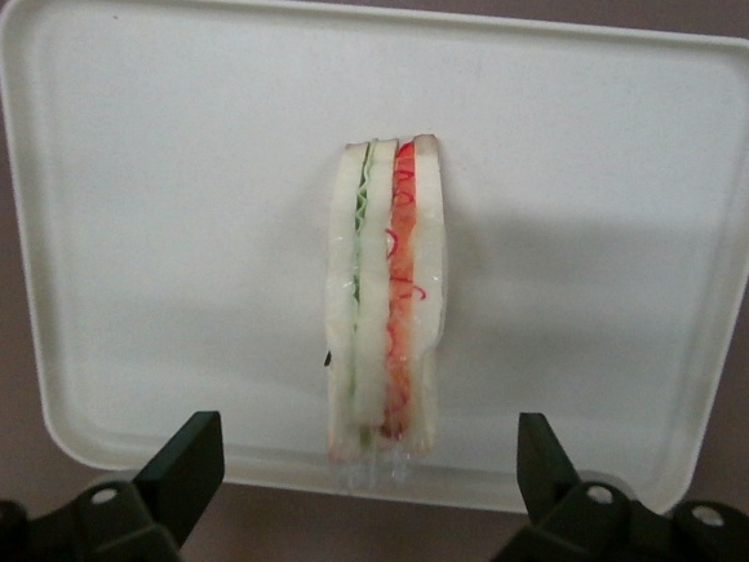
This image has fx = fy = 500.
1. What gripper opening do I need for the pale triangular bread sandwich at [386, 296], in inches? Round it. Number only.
2
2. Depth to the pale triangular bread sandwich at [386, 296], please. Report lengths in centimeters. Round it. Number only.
20
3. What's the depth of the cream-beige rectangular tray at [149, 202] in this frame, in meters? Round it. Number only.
0.27
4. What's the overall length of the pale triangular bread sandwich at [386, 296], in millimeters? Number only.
141
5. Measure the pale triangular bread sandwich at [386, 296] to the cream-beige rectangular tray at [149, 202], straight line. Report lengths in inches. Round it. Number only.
6
